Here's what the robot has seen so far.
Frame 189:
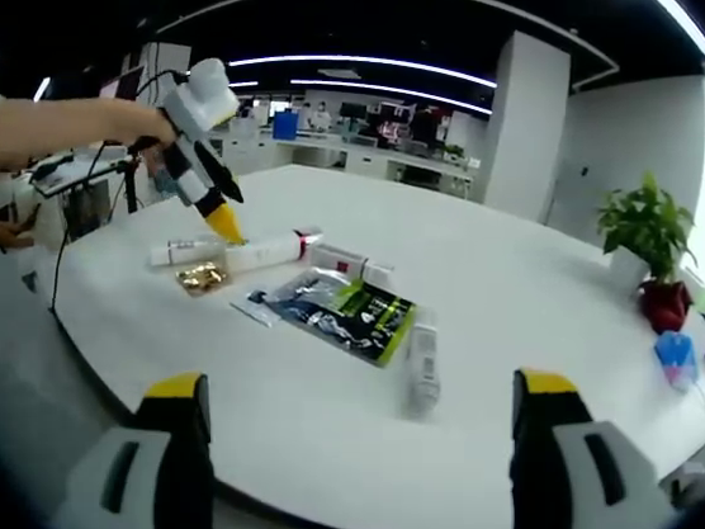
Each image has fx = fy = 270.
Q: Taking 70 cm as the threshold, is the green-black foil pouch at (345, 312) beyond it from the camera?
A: no
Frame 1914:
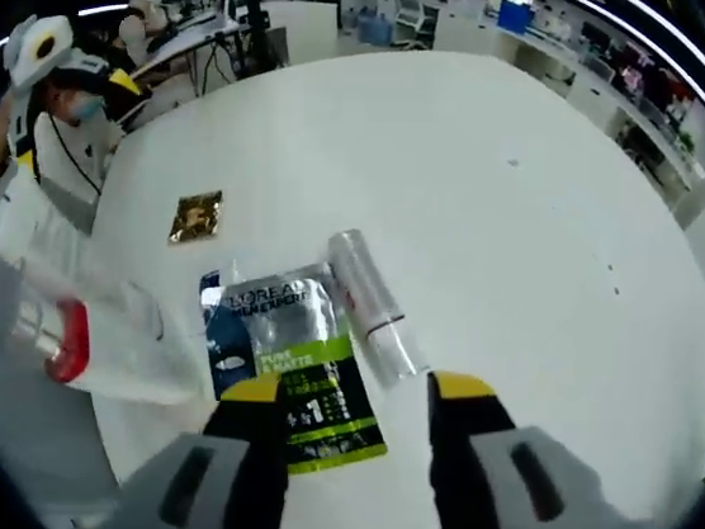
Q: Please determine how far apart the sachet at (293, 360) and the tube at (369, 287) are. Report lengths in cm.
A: approx. 7.7 cm
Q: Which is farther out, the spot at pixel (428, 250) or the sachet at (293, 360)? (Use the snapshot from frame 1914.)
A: the spot at pixel (428, 250)
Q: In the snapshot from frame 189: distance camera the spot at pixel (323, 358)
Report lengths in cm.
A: approx. 24.2 cm
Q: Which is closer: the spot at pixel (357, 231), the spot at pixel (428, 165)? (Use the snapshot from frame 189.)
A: the spot at pixel (357, 231)
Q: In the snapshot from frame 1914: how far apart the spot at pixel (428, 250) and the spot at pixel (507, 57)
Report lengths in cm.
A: approx. 265.0 cm
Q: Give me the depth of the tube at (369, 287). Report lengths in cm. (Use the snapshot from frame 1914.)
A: approx. 18.5 cm
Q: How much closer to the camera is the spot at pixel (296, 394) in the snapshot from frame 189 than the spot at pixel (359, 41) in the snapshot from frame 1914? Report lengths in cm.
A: 233.2 cm
